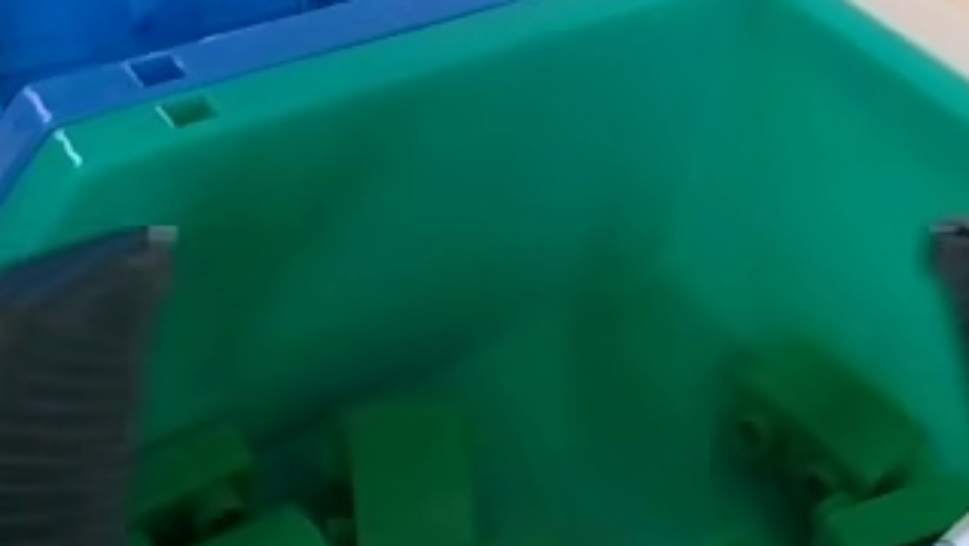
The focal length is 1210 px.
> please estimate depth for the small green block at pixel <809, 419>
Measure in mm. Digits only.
232
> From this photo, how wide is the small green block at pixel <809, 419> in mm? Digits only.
23
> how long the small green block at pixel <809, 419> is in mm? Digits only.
37
